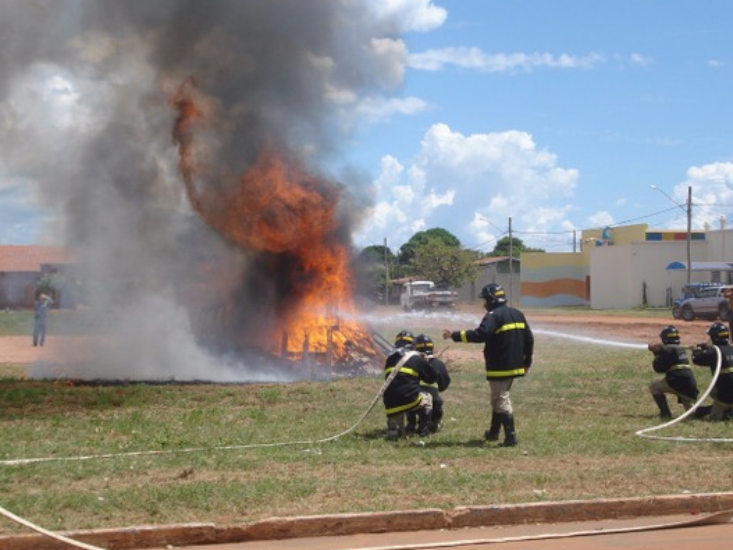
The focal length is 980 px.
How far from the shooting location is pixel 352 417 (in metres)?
13.0

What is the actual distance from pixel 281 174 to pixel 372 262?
3041 mm

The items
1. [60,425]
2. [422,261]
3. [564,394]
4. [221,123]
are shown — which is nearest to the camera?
[60,425]

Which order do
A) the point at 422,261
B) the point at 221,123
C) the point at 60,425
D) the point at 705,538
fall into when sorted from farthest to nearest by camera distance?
the point at 422,261 > the point at 221,123 > the point at 60,425 > the point at 705,538

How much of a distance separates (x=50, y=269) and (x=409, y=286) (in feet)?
53.7

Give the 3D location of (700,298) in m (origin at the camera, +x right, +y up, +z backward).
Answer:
(13.72, -0.97, -39.94)

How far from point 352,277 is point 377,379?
314 centimetres

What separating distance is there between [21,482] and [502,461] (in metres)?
4.39

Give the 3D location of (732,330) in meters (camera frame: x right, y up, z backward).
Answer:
(9.47, -1.44, -25.13)

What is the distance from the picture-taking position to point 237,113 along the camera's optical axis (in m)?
18.3

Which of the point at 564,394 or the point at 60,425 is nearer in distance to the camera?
the point at 60,425

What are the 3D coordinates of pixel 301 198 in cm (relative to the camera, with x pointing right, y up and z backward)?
(-122, 143, -1830)

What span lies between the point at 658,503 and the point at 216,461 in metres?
4.22

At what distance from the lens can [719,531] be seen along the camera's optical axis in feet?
22.7

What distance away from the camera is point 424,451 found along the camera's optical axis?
9.98m

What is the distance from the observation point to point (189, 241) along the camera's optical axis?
1980 centimetres

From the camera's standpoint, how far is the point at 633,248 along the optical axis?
58.8m

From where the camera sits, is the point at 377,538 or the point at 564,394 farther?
the point at 564,394

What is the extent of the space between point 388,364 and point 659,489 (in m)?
4.12

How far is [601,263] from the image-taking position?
61.3 meters

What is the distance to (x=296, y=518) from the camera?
7.01m

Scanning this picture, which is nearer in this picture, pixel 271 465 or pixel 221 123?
pixel 271 465

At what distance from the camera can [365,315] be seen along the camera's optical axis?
64.3 ft
